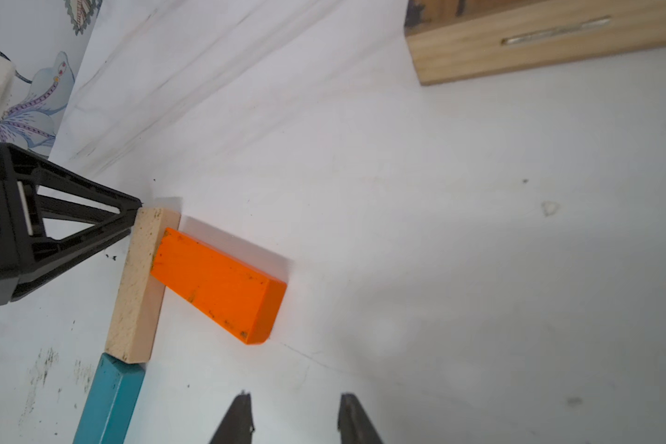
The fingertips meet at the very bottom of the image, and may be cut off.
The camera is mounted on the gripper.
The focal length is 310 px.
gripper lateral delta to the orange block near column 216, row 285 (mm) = 37 to the left
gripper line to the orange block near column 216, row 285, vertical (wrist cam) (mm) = 4 up
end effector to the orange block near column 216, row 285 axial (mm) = 59
